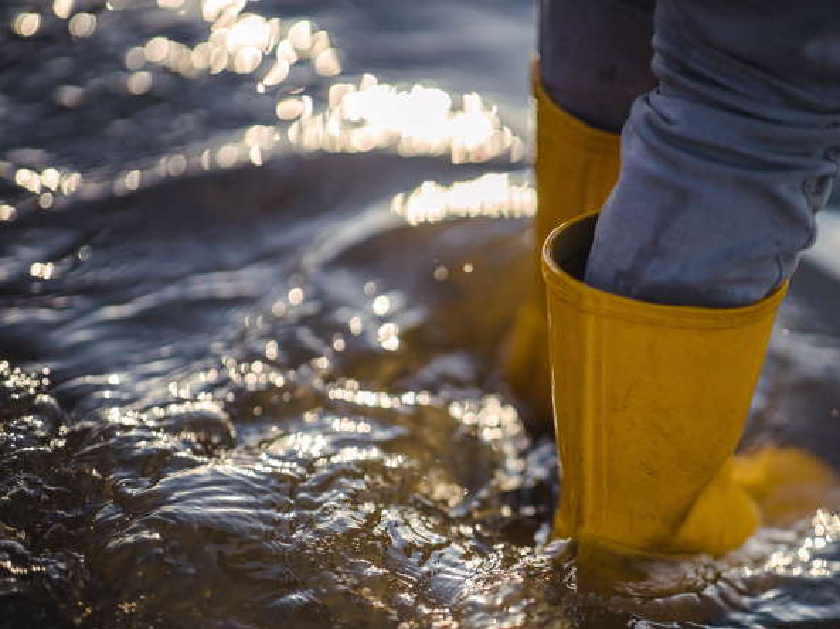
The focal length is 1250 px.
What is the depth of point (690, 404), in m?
0.565
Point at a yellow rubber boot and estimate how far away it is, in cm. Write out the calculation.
Pixel: (560, 200)
Edges: (531, 412), (574, 118)
Size in the image = sqrt((574 - 531)**2 + (412 - 118)**2) = 297 px
Physical size ~ 16.0 cm
Depth = focal length * physical size / size in the image = 1250 * 16.0 / 297 = 67.3 cm
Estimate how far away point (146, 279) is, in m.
0.789
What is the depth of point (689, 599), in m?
0.598
